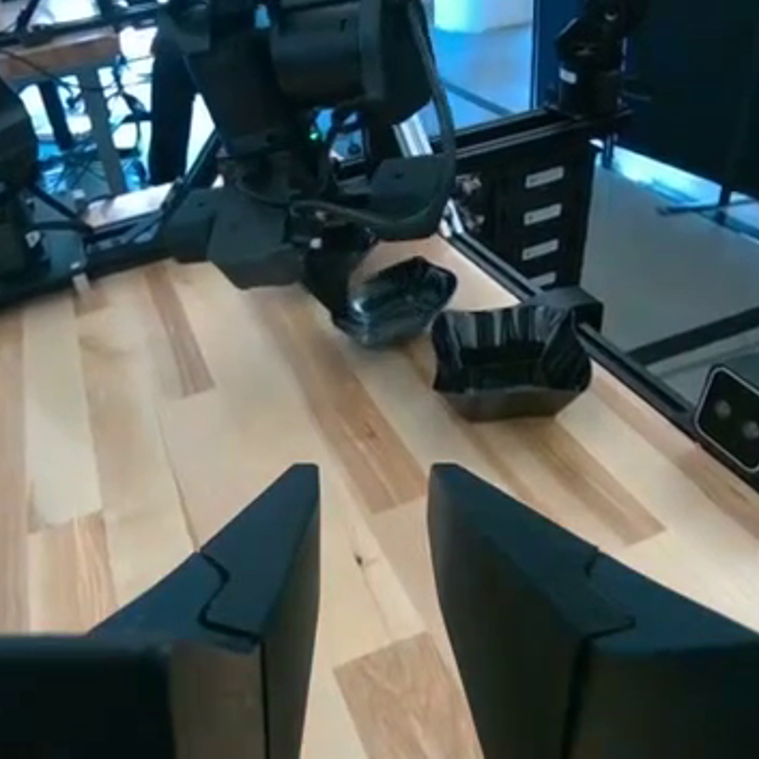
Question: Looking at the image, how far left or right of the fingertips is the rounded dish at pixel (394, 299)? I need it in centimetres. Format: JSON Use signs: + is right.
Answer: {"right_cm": 4.5}

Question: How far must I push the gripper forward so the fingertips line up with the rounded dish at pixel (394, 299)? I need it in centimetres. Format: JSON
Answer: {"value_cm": 38.2}

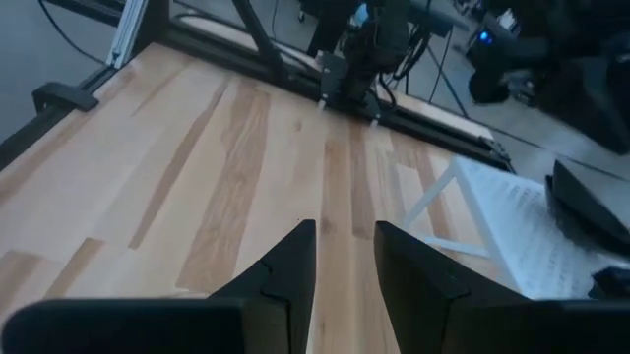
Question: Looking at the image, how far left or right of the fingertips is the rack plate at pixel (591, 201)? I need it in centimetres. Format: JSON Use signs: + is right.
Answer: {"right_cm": 27.1}

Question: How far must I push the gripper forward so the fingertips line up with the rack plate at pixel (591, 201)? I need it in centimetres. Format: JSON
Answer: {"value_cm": 20.3}

